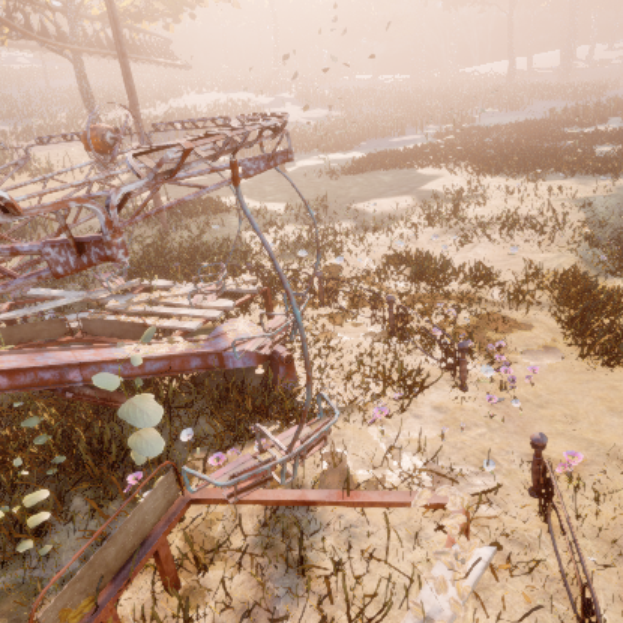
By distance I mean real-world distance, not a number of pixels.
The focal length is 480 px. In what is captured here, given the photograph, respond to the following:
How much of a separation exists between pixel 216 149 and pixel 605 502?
601 centimetres

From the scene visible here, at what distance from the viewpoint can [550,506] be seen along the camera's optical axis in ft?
15.2

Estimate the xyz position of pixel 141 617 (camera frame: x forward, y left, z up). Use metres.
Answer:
(4.26, 1.44, -2.58)

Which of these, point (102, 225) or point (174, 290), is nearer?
point (102, 225)

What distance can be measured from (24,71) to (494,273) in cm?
7309

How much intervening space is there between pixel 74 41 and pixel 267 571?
87.3 ft

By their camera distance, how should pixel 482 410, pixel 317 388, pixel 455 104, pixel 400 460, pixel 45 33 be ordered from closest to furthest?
1. pixel 400 460
2. pixel 482 410
3. pixel 317 388
4. pixel 45 33
5. pixel 455 104

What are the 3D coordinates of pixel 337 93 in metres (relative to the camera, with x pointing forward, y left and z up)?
(46.36, -2.56, 21.68)

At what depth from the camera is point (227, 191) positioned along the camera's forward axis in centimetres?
2097

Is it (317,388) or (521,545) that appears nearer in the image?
(521,545)

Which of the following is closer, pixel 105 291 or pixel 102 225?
pixel 102 225

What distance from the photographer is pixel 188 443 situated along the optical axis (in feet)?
20.4

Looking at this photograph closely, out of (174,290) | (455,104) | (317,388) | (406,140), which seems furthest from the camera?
(455,104)

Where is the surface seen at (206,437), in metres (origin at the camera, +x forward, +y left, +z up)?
(6.66, 1.42, -1.69)

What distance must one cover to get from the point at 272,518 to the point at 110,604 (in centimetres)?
184

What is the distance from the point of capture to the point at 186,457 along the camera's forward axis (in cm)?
593

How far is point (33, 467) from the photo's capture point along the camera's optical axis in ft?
20.4

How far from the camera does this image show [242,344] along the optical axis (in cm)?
752

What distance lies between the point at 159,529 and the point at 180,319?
5.42 m

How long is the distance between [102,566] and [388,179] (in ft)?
58.2

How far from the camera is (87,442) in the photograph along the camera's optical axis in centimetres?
648

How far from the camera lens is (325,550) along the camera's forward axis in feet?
15.4

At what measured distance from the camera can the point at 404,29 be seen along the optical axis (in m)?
55.9
